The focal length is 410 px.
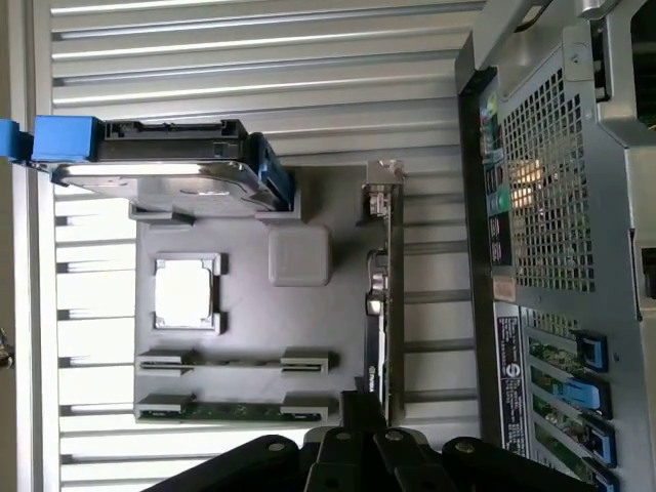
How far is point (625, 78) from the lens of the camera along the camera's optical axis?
173mm

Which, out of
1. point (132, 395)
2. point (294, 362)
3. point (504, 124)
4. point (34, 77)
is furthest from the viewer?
point (34, 77)

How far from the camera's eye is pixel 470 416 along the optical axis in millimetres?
320

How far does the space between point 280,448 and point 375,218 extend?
0.759 feet

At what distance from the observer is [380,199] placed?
9.73 inches

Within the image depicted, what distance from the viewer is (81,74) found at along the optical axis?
1.140 ft

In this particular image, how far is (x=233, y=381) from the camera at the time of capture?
322 millimetres

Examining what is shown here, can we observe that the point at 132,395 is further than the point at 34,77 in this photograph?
No

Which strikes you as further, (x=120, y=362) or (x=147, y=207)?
(x=120, y=362)

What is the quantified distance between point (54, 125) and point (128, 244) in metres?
0.173

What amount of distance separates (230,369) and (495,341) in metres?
0.208

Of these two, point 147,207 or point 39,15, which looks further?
point 39,15

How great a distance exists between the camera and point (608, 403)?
174 mm

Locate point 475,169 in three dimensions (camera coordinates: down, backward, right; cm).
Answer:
(-6.3, -31.2, 11.5)

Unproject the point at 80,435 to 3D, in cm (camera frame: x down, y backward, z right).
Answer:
(15.3, -33.2, -20.5)

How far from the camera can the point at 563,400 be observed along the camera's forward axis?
0.227 m

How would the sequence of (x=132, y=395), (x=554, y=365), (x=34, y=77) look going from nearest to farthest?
(x=554, y=365), (x=132, y=395), (x=34, y=77)

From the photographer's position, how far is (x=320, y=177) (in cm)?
32.8

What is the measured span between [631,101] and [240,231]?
0.847 feet

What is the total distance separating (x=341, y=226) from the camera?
323 mm

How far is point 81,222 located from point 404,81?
297 mm

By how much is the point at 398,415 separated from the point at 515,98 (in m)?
0.241

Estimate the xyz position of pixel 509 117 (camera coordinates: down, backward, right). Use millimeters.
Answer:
(-87, -260, 119)
